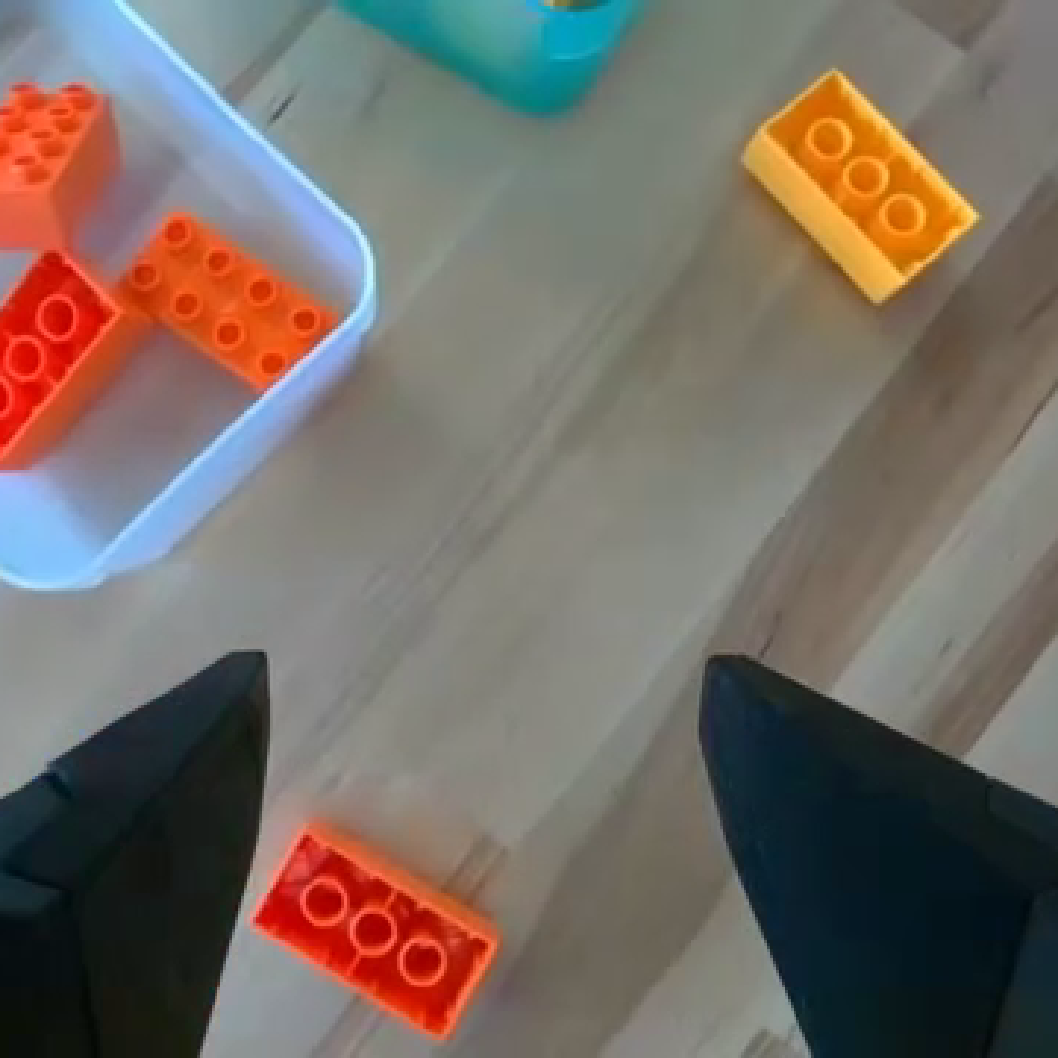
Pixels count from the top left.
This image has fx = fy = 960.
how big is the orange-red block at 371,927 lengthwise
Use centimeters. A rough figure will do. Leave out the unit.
7
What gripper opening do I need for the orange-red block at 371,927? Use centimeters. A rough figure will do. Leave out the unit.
4
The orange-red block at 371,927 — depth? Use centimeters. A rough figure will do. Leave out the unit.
27
